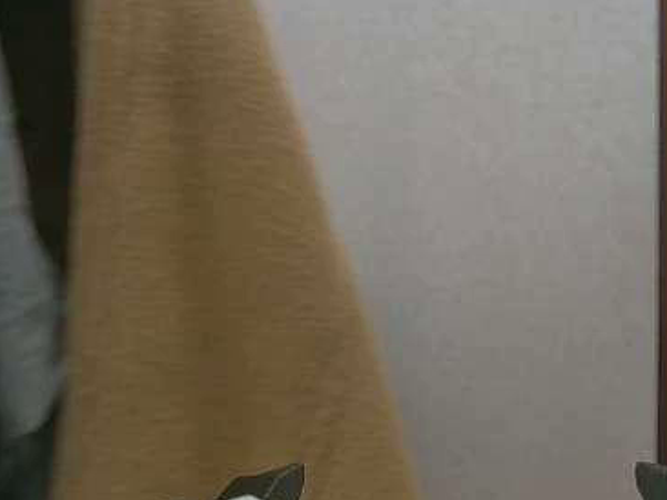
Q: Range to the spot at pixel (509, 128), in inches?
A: around 34.9 in
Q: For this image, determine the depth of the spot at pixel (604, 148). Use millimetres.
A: around 817 mm
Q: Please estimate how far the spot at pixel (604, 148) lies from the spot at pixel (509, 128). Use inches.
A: around 5.3 in
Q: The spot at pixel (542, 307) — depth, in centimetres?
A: around 87.8 cm
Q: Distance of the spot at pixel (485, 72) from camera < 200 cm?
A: yep
